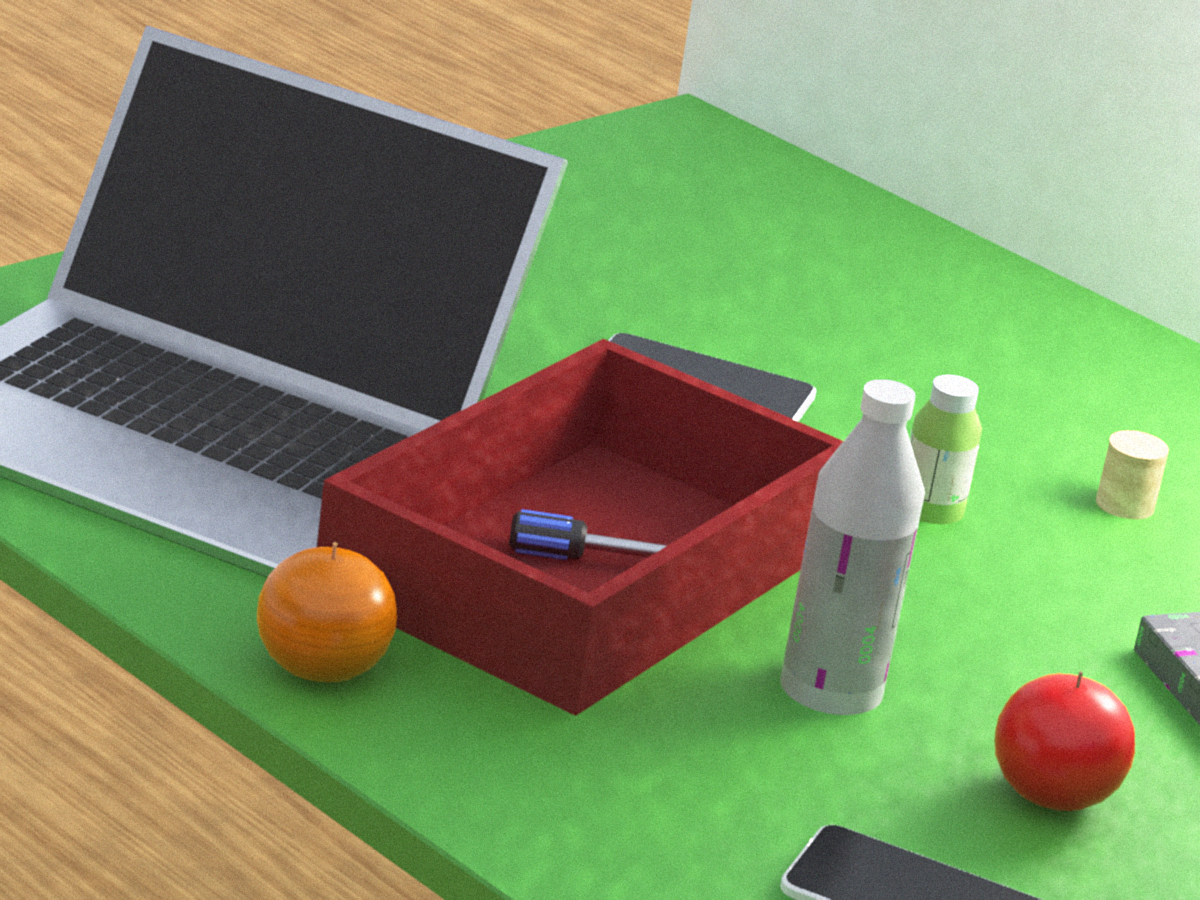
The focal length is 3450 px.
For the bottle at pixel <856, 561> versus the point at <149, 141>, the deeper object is the point at <149, 141>.
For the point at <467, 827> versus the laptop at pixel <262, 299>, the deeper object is the laptop at pixel <262, 299>.
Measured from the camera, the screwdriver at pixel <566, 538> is 7.1 feet away.
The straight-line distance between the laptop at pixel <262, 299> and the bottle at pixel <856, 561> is 1.7 feet.
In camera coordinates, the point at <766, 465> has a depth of 7.4 feet.
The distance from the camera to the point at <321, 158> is 7.7 feet.
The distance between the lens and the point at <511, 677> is 6.7 feet.
